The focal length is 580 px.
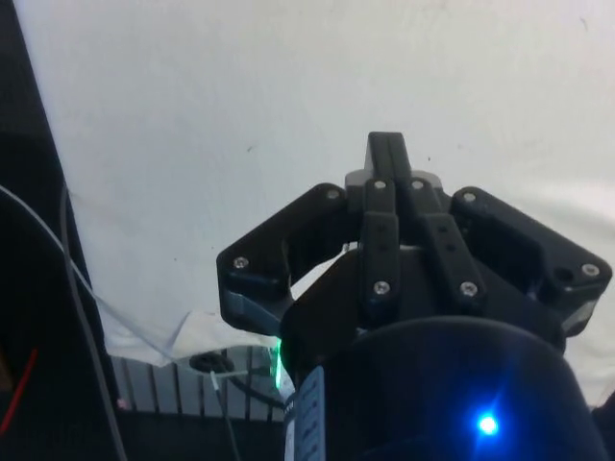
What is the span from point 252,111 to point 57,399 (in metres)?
0.734

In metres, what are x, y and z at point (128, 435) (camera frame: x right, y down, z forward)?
(-0.324, 0.349, 1.055)

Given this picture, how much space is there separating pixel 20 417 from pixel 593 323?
0.960 metres

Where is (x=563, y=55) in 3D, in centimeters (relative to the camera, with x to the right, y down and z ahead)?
(24.4, -17.8, 56.6)

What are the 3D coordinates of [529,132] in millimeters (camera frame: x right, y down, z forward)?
(234, -116, 625)

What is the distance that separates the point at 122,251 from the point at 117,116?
0.208 metres

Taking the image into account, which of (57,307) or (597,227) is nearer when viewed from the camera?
(597,227)

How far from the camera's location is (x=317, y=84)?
59.7 centimetres

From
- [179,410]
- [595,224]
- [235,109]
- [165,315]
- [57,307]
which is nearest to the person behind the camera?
[235,109]

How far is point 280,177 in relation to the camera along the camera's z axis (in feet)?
2.229

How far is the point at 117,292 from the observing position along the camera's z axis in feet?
2.735

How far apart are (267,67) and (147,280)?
37.0 cm

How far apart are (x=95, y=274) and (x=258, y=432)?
1.476 ft

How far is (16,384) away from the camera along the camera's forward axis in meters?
1.087

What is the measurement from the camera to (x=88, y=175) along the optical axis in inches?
27.23

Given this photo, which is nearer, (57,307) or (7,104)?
(57,307)

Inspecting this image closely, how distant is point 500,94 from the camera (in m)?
0.597

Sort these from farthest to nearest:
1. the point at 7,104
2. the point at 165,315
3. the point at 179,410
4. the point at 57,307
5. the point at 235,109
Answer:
the point at 7,104
the point at 57,307
the point at 179,410
the point at 165,315
the point at 235,109

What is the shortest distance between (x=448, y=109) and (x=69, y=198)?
45.8 cm

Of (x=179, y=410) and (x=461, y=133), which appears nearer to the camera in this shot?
(x=461, y=133)

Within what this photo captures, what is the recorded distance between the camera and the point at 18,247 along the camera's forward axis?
1.225m

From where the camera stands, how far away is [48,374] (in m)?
1.100

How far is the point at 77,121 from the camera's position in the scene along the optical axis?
25.25 inches
